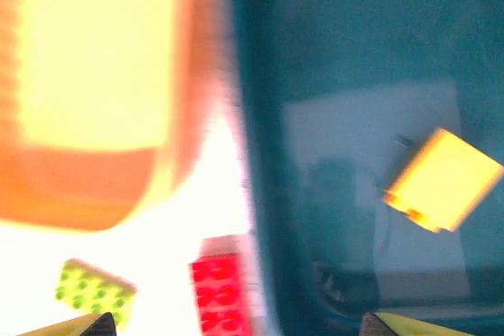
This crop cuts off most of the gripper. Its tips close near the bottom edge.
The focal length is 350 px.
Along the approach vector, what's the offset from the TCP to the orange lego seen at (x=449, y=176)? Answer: 0.09 m
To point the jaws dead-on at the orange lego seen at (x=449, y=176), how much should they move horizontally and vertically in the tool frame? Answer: right 0.10 m, up 0.01 m
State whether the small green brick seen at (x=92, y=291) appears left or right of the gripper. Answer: left
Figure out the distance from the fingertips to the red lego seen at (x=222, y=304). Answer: 0.13 m
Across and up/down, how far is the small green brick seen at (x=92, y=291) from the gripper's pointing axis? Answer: left 0.10 m, down 0.10 m
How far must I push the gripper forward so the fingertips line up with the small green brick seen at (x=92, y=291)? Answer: 0.13 m
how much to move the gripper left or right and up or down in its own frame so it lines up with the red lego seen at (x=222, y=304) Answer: left 0.01 m, down 0.08 m
